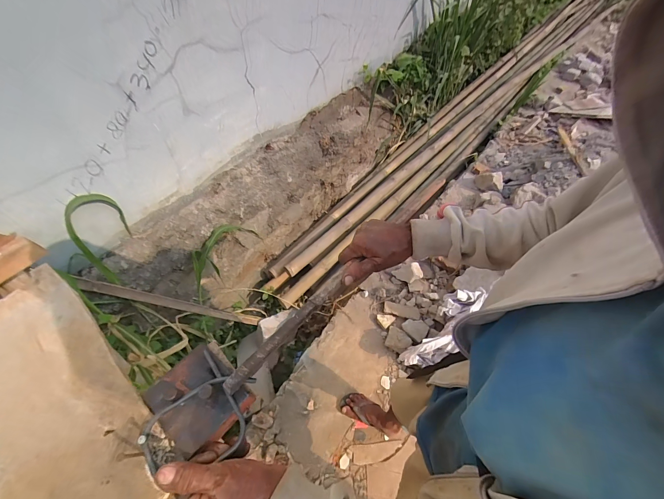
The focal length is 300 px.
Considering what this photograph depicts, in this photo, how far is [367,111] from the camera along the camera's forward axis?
2062 mm

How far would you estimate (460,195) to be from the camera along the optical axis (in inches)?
77.51

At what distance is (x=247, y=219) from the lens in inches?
60.71

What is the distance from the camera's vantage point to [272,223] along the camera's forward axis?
5.484ft

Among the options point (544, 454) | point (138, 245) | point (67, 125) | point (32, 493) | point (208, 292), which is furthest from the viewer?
point (208, 292)

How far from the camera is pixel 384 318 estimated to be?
1.451 metres

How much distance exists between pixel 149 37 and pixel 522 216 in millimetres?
1094

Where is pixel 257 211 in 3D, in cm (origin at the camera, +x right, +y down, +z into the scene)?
(-39.2, -19.9, 155.3)

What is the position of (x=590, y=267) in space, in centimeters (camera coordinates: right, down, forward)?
(19.4, 1.3, 22.2)

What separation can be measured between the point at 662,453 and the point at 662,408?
20 millimetres

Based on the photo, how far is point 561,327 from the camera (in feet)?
0.726

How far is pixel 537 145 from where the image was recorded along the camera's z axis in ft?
7.286

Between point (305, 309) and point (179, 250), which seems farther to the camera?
point (179, 250)

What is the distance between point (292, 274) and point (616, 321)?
161.5 centimetres

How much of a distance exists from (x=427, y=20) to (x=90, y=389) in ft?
9.323

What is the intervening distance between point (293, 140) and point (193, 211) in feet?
2.196

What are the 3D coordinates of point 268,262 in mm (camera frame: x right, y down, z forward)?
(-408, 84, 1897)

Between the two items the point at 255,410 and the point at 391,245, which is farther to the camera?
the point at 255,410

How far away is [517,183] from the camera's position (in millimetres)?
1960

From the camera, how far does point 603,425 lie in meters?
0.170

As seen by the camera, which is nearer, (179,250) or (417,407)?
(417,407)

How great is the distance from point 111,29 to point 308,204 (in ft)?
3.950

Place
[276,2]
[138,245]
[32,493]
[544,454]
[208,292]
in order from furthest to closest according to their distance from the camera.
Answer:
[208,292] → [138,245] → [276,2] → [32,493] → [544,454]
